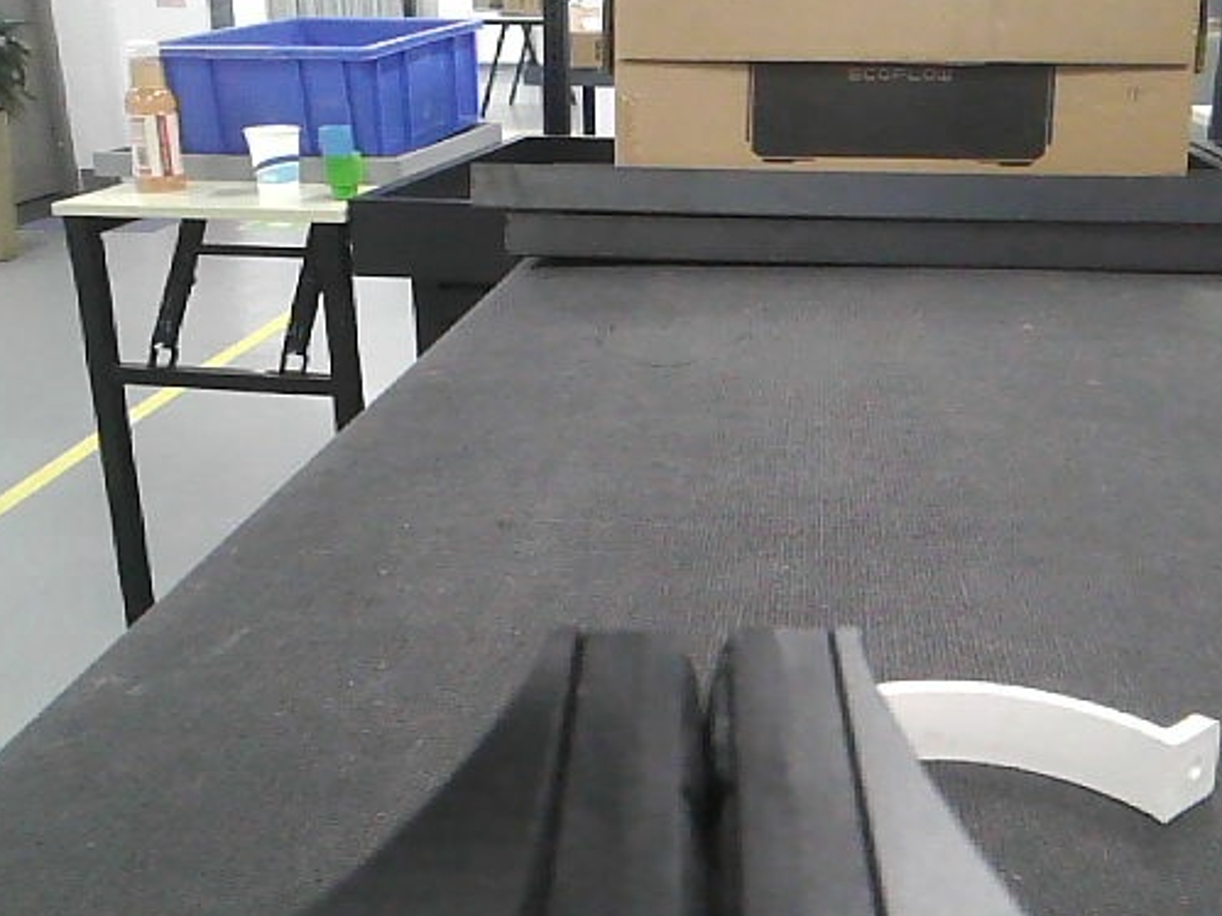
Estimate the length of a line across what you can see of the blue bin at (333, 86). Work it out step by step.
Actual size ≈ 46.3 cm
Endpoints: (170, 86), (476, 86)
Size in the image = 476 − 170 = 306 px
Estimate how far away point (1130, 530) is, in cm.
52.7
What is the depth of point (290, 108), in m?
1.600
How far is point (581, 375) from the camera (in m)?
0.749
